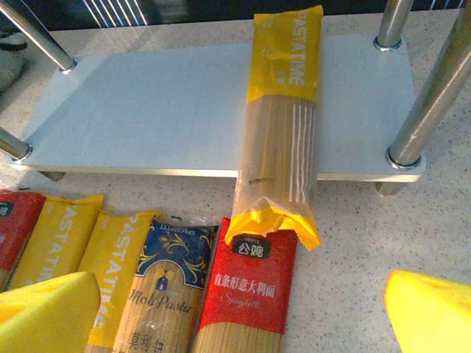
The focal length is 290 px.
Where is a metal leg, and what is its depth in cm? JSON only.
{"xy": [54, 53], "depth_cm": 41.9}
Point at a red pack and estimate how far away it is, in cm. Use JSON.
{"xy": [249, 284], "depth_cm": 28.5}
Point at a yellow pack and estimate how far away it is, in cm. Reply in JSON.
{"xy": [53, 254], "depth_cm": 34.5}
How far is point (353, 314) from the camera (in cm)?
28.0
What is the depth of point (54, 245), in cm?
35.0
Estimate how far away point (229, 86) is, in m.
0.36
